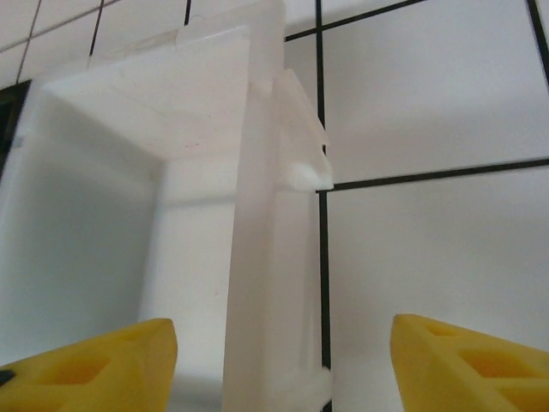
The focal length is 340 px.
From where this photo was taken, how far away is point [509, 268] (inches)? 5.1 inches
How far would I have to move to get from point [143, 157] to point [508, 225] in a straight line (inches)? 7.4 inches
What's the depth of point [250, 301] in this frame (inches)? 3.3 inches
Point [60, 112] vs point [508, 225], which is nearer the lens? point [508, 225]
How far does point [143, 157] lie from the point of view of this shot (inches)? 7.9 inches
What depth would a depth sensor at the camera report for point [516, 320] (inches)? 4.8 inches
